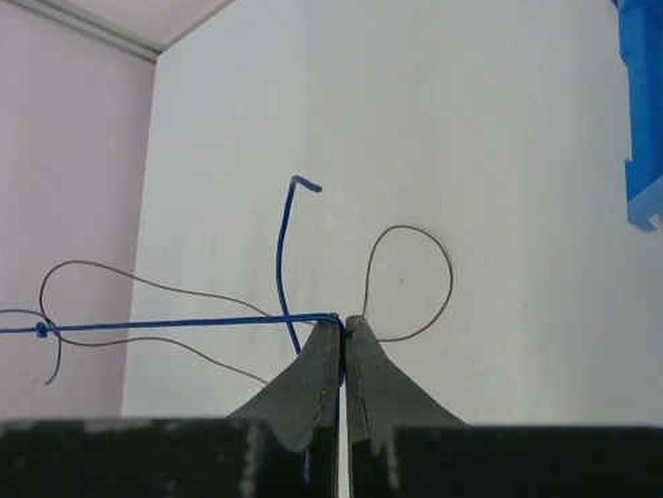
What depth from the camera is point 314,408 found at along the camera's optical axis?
0.262 ft

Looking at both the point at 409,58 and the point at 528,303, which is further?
the point at 409,58

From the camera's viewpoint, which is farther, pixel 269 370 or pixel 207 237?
pixel 207 237

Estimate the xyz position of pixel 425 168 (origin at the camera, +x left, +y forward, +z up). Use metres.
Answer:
(-0.089, 0.502, 0.076)

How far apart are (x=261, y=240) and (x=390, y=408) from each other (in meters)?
0.60

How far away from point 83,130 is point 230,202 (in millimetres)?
373

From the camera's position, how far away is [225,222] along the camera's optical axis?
2.422 ft

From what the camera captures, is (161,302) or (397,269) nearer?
(397,269)

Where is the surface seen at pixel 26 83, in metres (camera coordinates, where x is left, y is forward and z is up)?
(0.493, 0.869, 0.267)

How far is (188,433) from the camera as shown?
0.03 metres

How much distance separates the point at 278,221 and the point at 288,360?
0.17m

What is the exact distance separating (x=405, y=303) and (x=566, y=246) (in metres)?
0.16

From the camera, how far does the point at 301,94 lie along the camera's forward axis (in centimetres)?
65.9

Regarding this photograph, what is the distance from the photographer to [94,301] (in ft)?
2.98

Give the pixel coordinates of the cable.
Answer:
(181,322)

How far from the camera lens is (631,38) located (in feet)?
1.08

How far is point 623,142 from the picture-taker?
14.76 inches

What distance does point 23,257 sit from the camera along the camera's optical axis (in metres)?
0.84
